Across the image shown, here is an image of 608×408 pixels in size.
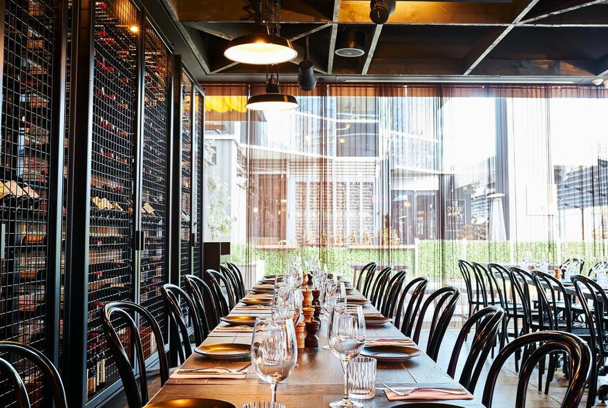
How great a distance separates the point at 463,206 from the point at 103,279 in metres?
5.25

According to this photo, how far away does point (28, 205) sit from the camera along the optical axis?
2.89m

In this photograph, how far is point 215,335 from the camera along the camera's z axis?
2.66 meters

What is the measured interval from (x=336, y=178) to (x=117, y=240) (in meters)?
4.08

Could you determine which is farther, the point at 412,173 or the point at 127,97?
the point at 412,173

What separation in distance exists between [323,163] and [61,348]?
4791mm

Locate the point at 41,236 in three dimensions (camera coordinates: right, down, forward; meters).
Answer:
(-1.35, 0.17, 3.03)

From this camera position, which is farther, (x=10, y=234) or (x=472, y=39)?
(x=472, y=39)

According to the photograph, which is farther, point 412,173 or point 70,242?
point 412,173

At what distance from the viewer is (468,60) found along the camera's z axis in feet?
22.9

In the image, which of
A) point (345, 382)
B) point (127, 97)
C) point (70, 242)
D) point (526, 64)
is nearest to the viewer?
point (345, 382)

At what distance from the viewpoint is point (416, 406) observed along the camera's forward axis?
1.53 m

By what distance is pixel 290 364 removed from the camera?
1.39 m

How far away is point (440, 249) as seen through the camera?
25.5 ft

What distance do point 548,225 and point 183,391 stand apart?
711 cm

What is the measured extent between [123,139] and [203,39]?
9.41 feet

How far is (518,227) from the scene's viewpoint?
7.82 meters

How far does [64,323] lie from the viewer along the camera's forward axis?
3.36m

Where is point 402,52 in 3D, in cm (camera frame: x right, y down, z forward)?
(121, -187, 723)

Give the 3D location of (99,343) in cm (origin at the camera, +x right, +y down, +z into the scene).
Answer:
(-134, 91, 384)

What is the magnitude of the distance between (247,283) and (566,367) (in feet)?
13.5

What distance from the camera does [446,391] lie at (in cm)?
171

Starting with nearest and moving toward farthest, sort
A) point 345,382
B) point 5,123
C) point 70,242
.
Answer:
point 345,382 → point 5,123 → point 70,242
